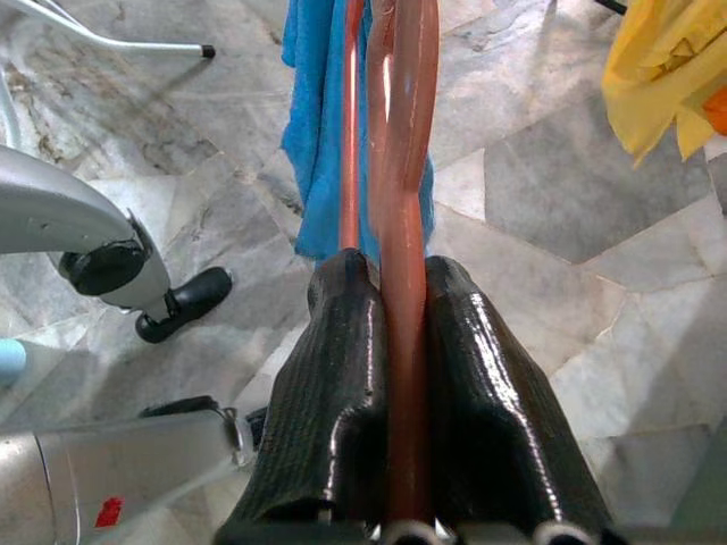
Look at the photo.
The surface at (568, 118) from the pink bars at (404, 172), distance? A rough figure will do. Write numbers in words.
ninety-nine centimetres

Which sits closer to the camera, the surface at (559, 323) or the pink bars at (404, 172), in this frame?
the pink bars at (404, 172)

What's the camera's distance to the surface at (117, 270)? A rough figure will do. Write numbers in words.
fifty centimetres

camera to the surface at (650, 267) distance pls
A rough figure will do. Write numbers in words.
eighty-five centimetres

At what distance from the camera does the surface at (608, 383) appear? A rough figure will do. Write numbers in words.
seventy-nine centimetres

